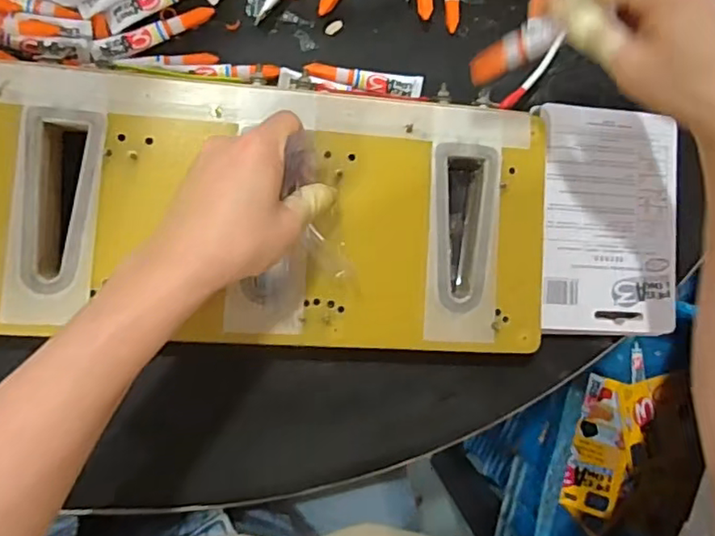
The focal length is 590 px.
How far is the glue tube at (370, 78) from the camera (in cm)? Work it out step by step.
Endpoints: (304, 73), (423, 88)
Actual size ≈ 8.6 cm
Size in pixels = √((423 − 304)² + (88 − 73)²) = 120 px
Distance from the camera = focal length × actual size ÷ size in pixels = 590 × 8.6 ÷ 120 = 42.3 cm
